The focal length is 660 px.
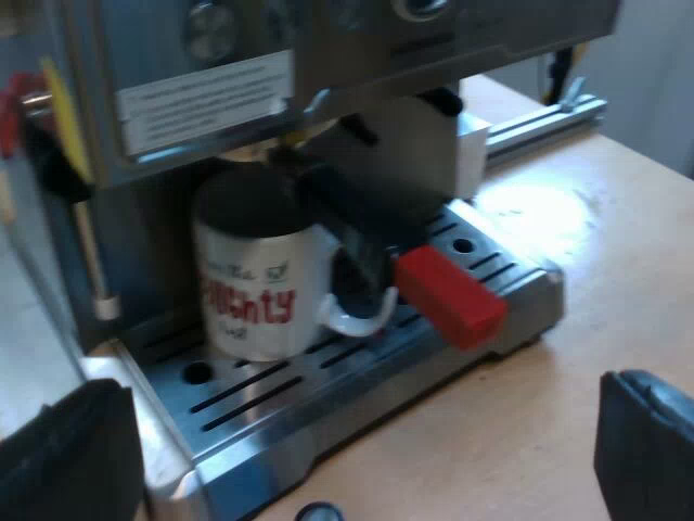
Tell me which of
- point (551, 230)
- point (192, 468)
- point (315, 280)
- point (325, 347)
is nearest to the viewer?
point (192, 468)

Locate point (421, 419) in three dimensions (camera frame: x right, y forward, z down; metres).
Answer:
(0.044, 0.448, 0.097)

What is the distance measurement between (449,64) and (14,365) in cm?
31.2

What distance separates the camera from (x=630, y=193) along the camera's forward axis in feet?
2.238

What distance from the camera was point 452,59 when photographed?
1.037 feet

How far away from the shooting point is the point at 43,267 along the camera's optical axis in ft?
1.428

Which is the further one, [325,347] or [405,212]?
[405,212]

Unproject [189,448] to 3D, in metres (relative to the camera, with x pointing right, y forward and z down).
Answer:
(-0.090, 0.357, 0.093)

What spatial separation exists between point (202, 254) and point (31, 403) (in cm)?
13.4

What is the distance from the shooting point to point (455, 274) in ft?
0.856

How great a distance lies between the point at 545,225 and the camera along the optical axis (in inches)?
24.99

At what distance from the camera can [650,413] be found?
0.326 ft

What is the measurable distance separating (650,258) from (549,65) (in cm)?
67.9

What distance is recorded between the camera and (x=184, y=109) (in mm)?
244

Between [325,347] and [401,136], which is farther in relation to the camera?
[401,136]

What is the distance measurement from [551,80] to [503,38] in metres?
0.917

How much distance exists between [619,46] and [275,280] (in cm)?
134.1

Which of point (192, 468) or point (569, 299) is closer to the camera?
point (192, 468)

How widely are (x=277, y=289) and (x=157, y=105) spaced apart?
5.97 inches

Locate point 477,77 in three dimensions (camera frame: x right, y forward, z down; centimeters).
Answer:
(16.6, 90.3, -27.3)

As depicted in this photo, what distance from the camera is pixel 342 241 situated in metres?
0.292

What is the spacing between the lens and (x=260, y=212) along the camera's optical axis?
38.0cm

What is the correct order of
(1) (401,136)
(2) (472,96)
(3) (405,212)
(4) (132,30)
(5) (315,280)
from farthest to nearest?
(2) (472,96) → (3) (405,212) → (1) (401,136) → (5) (315,280) → (4) (132,30)
